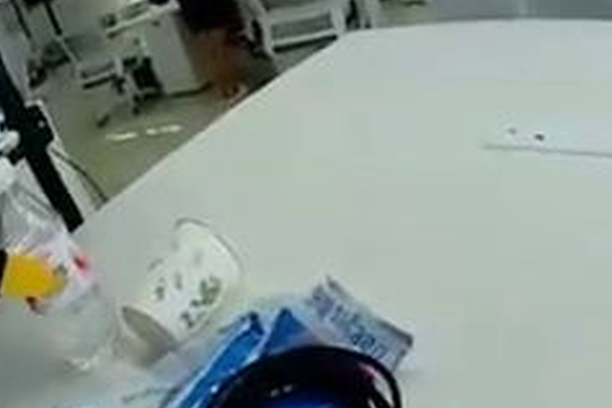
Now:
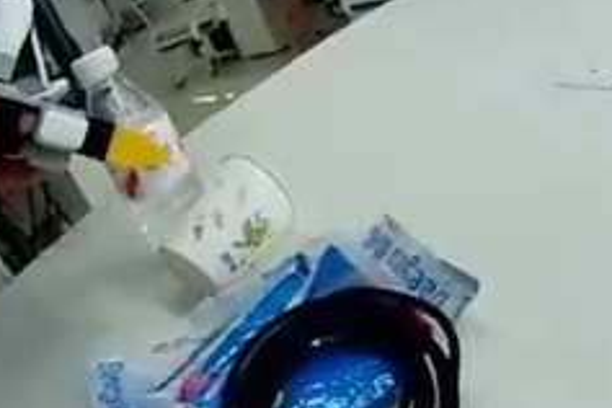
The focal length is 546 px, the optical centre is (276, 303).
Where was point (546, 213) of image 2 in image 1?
[468, 271]
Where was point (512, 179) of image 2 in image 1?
[437, 239]
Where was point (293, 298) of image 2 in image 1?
[250, 354]
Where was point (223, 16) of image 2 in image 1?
[146, 54]
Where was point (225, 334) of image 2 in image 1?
[191, 386]
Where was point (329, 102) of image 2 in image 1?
[263, 158]
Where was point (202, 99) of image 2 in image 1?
[124, 136]
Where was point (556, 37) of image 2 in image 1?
[478, 95]
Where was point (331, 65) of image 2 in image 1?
[264, 120]
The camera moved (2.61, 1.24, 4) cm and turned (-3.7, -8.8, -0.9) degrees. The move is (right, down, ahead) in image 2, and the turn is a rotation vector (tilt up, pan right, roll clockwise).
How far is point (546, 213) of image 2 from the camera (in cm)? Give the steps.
Same point in image 1: (468, 271)
Lens distortion: too large to triangulate
Depth ≈ 30.6 cm
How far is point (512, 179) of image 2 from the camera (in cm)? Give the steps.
Same point in image 1: (437, 239)
Lens distortion: too large to triangulate
Depth ≈ 34.6 cm
